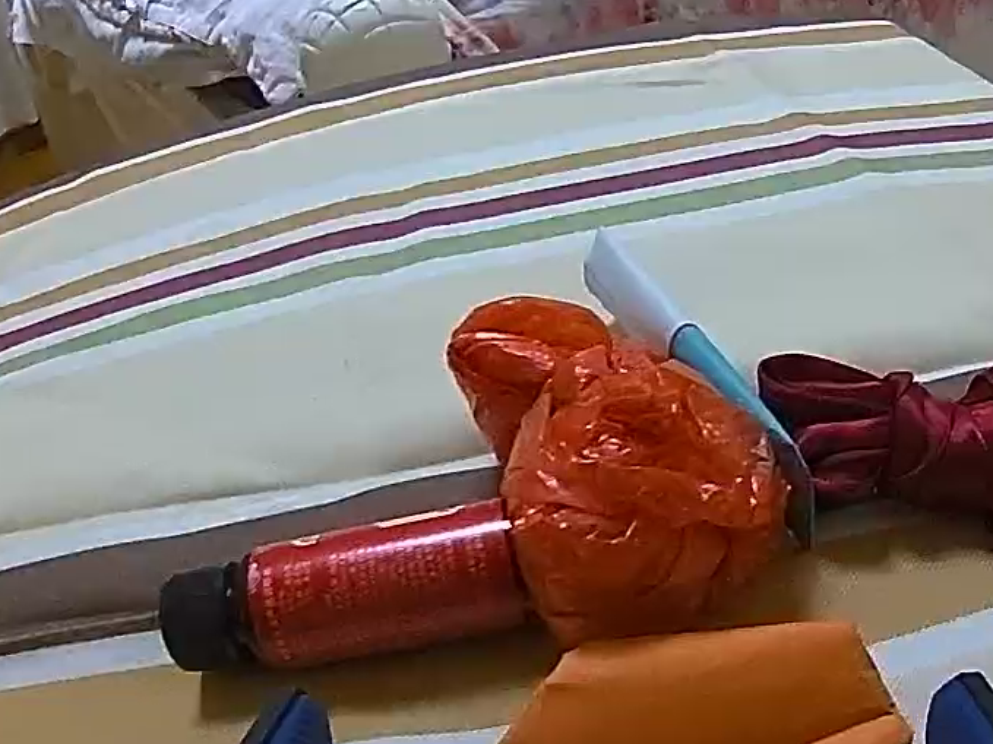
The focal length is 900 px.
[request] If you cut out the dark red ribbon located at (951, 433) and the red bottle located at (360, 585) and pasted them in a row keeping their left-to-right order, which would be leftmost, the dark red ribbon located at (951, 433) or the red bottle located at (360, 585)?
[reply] the red bottle
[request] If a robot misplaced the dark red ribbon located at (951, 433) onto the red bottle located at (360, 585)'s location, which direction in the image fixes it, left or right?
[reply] right
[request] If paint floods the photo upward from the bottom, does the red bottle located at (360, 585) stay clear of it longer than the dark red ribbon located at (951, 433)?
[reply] no
